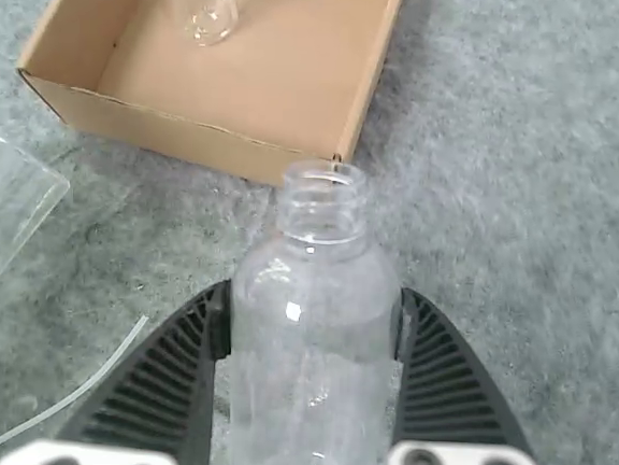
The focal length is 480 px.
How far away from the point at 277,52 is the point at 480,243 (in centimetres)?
16.0

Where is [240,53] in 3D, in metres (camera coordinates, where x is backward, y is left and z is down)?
(-0.287, 0.041, -0.106)

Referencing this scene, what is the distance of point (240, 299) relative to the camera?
12.5 centimetres

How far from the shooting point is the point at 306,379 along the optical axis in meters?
0.126

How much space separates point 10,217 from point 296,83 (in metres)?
0.169

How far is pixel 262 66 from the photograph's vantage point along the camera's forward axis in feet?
0.932

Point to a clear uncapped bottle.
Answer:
(316, 217)

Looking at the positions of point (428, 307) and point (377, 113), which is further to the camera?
point (377, 113)

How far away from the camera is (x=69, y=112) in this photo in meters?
0.244

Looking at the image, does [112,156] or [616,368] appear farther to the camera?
[112,156]

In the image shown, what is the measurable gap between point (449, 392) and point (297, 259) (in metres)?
0.049

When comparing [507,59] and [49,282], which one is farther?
[507,59]

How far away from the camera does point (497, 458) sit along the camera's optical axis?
0.252 feet

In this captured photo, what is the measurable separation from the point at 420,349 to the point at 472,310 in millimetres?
143

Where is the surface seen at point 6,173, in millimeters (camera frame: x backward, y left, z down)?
(-261, 163, -32)

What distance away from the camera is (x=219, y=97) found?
0.907 feet

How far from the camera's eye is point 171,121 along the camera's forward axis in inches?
8.42

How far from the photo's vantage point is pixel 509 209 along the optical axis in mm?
254
